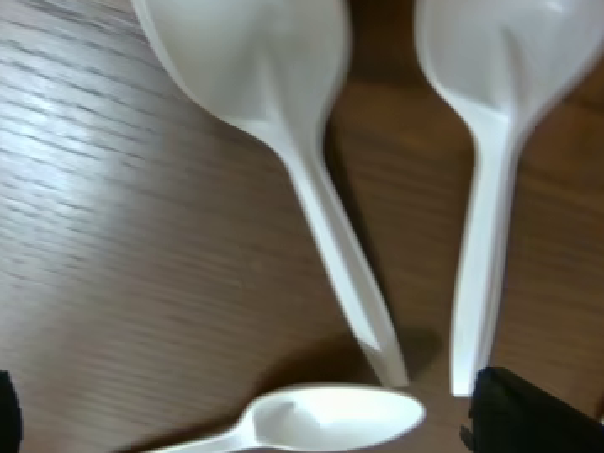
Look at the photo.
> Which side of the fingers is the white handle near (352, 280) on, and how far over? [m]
right: 0.033
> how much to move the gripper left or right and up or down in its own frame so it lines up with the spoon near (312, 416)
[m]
right: 0.026; down: 0.066
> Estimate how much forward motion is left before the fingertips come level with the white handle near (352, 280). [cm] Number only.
6.1
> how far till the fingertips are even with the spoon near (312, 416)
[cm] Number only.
6.5
